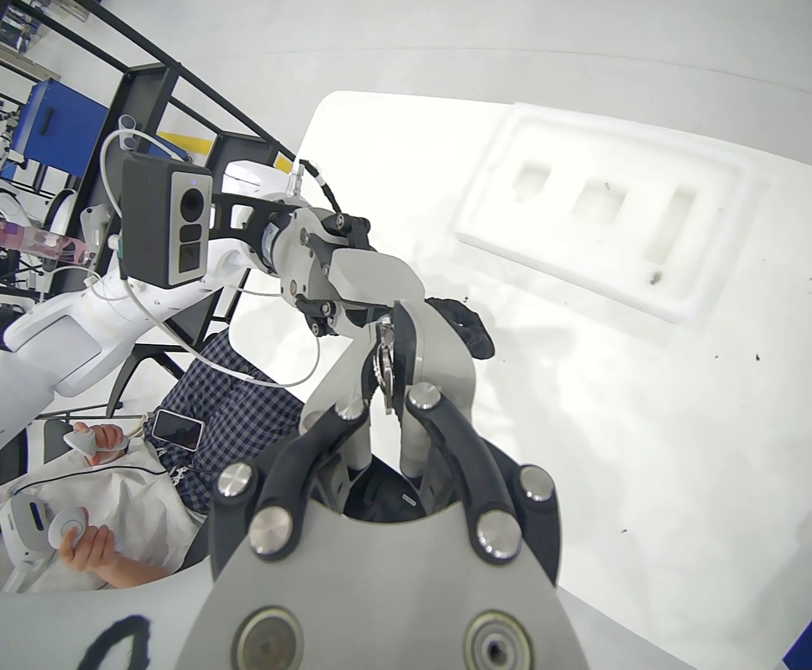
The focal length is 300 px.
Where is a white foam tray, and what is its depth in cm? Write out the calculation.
Location: (632, 212)
Edge pixels: (574, 283), (636, 123)
Apparent size = √((636 - 574)² + (283 - 123)²) = 172 px
Real size ≈ 22.2 cm
Distance = focal length × real size / apparent size = 300 × 22.2 / 172 = 38.7 cm
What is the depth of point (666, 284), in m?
0.335
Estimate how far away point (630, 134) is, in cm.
36.5
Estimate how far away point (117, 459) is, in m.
0.676
